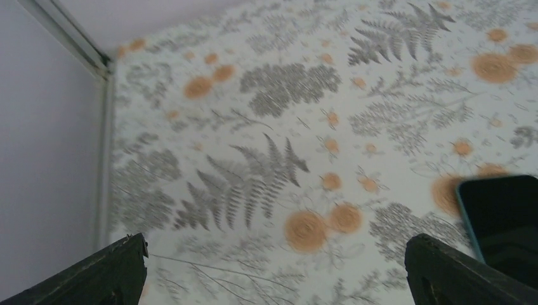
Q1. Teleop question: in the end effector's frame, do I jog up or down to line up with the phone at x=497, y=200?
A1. down

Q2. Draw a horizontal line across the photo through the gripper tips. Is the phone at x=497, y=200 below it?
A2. no

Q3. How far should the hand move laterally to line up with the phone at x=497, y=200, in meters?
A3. right 0.200m

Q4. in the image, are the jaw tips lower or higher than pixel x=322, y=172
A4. lower

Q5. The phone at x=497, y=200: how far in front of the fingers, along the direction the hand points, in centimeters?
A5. 13.3cm

